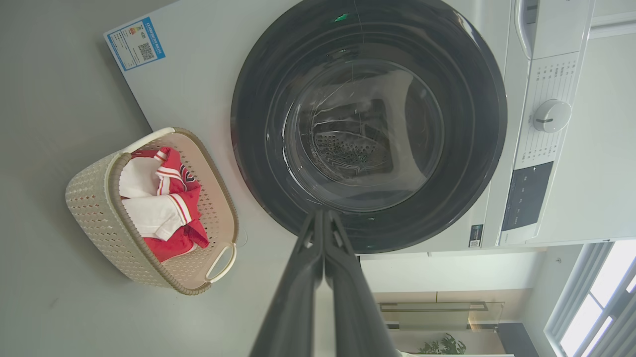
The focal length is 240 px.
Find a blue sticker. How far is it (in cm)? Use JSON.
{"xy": [135, 43], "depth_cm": 37.8}
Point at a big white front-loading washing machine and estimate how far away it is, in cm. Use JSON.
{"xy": [371, 108], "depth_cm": 36.2}
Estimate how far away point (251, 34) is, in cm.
32.7
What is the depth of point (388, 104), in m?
0.35
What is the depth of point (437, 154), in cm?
37.1
